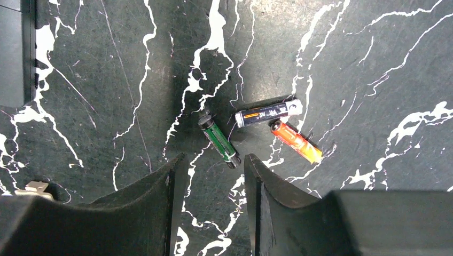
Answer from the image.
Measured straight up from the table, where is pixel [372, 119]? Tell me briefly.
Its height is 0.0 cm.
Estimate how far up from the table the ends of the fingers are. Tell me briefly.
I'd estimate 1.8 cm.
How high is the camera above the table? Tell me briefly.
The camera is at 14.0 cm.
